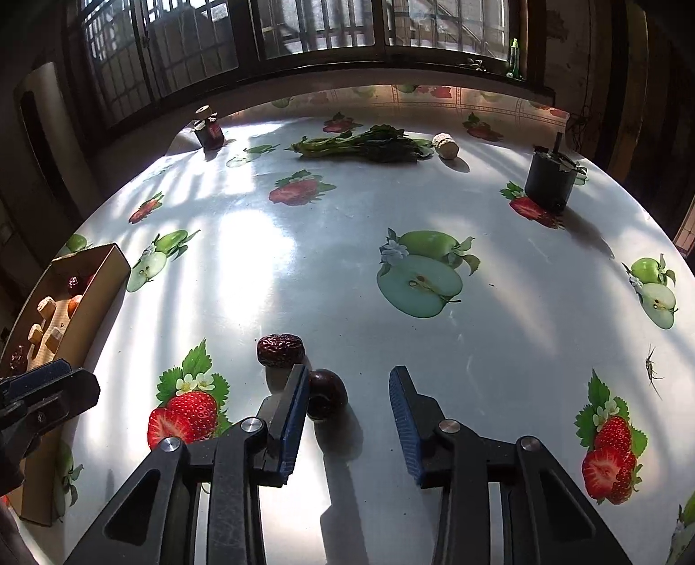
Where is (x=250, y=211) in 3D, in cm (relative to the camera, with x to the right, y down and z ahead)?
(-10.2, -7.6, 27.5)

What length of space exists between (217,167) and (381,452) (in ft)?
1.501

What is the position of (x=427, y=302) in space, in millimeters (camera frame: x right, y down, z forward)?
(52, 13, 176)

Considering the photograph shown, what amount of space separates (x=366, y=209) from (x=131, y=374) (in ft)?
0.815

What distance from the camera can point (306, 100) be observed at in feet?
1.612

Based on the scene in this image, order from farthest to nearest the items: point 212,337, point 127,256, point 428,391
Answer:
point 127,256, point 212,337, point 428,391

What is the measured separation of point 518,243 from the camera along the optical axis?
210 millimetres

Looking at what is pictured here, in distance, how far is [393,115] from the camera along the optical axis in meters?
0.464

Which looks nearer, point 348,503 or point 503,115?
point 348,503

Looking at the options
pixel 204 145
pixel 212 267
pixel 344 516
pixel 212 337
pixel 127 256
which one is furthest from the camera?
pixel 204 145

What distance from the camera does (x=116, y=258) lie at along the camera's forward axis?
213 mm

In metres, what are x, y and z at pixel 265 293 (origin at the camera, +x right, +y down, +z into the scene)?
(-0.059, 0.007, 0.193)

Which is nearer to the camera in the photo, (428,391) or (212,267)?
(428,391)

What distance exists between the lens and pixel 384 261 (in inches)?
8.03

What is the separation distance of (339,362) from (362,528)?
93 mm

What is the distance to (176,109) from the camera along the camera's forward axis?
3.408ft

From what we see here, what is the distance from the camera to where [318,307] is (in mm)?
180

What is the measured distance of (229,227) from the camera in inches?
10.19

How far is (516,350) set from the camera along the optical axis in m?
0.144

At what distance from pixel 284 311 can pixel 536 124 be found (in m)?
0.573

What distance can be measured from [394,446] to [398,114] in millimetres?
539

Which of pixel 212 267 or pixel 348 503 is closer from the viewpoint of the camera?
pixel 348 503

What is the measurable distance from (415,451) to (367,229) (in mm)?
189
